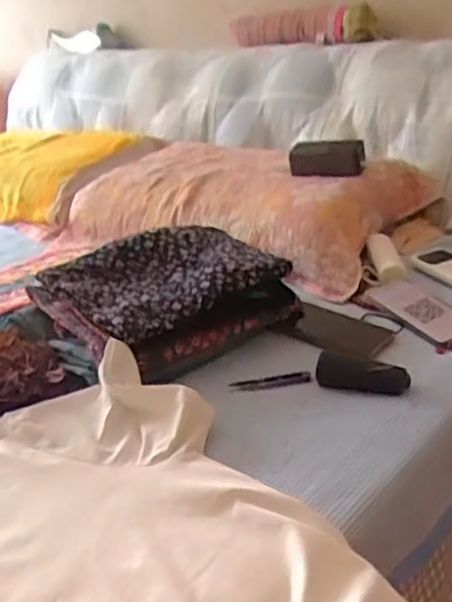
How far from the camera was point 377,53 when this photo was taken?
1.39 meters

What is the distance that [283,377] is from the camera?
2.637ft

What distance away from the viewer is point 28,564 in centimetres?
54.3

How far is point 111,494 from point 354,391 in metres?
0.32

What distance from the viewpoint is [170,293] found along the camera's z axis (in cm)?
84.5

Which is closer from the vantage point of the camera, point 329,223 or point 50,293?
point 50,293

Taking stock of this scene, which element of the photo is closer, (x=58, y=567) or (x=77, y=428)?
(x=58, y=567)

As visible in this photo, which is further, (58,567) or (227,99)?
(227,99)

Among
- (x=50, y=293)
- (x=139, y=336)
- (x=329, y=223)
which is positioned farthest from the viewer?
(x=329, y=223)

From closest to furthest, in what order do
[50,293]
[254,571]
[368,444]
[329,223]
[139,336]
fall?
[254,571] → [368,444] → [139,336] → [50,293] → [329,223]

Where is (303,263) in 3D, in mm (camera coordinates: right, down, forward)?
(123, -57, 1031)

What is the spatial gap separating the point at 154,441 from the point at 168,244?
1.102ft

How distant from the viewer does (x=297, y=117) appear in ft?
4.61

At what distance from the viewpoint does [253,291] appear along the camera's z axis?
2.804 feet

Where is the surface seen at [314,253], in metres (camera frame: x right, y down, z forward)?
(0.139, -0.072, 1.022)

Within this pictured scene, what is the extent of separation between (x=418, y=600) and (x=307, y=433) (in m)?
0.23

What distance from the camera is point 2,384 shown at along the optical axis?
0.77 m

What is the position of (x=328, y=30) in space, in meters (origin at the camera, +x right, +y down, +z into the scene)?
(0.222, -0.575, 1.471)

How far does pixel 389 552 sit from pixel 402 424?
0.473ft

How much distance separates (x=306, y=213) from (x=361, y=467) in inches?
20.56

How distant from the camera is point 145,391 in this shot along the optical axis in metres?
0.71

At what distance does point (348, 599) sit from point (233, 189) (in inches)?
34.40

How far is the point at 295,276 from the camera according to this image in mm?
1040
